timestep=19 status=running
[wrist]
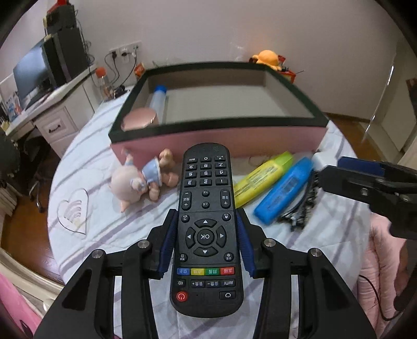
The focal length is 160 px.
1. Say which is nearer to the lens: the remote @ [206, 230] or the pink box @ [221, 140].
The remote.
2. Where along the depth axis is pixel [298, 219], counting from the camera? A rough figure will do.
5 inches.
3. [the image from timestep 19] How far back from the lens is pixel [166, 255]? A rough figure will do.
3 inches.
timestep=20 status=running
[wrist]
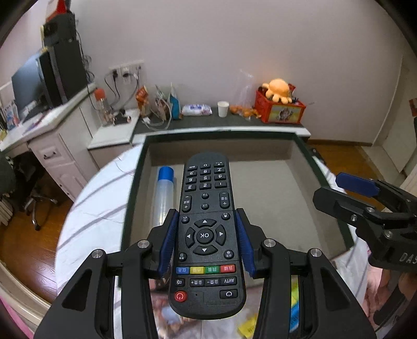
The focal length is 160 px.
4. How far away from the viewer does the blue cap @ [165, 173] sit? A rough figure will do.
9 inches.
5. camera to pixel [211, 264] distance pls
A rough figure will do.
3 inches.
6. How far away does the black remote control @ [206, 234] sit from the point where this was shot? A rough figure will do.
4 inches.
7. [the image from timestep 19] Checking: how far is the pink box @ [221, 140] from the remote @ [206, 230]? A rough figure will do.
4 inches.
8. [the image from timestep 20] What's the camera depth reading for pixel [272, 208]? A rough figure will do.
9 inches.
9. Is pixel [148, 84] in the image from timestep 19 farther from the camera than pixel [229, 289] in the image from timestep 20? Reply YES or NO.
YES.
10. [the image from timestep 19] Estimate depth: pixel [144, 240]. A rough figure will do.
3 inches.
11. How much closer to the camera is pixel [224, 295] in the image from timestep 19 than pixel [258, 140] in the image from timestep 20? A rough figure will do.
8 inches.
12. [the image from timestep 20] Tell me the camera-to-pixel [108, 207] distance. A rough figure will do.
9 inches.
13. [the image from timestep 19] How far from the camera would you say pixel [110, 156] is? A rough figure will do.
8 inches.
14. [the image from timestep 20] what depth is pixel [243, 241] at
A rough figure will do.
3 inches.
